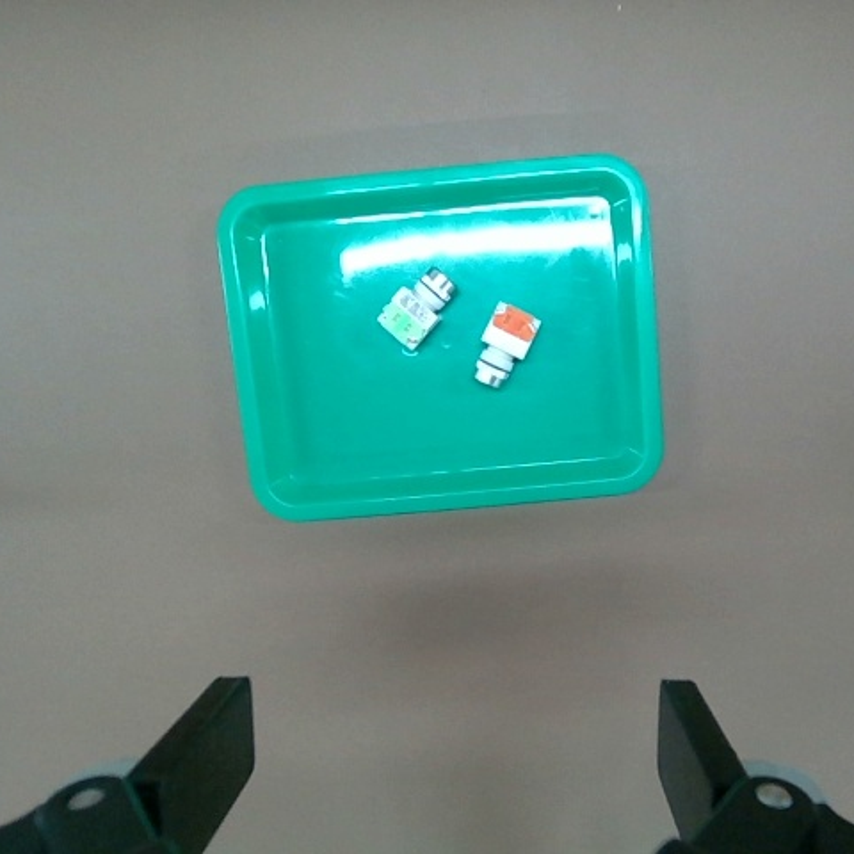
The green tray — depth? 575 mm
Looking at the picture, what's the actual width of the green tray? 331 mm
